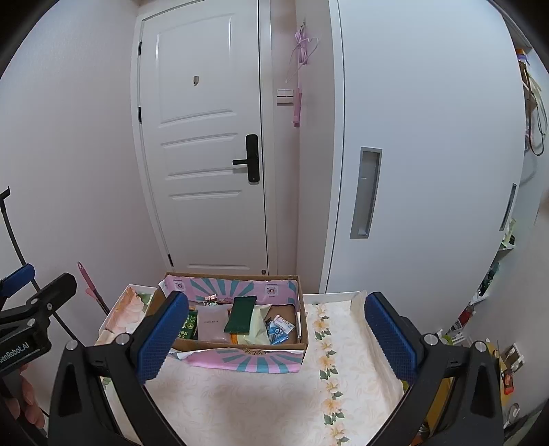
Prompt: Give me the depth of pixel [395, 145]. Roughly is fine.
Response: Approximately 334 mm.

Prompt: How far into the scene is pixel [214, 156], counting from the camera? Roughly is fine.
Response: That's 1094 mm.

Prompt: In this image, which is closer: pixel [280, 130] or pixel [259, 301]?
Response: Pretty sure it's pixel [259, 301].

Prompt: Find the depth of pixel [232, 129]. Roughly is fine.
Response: It's about 1017 mm away.

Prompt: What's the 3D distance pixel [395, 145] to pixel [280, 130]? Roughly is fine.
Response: I get 809 mm.

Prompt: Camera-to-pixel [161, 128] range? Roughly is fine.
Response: It's roughly 993 mm from the lens.

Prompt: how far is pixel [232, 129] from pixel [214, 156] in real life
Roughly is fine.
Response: approx 185 mm

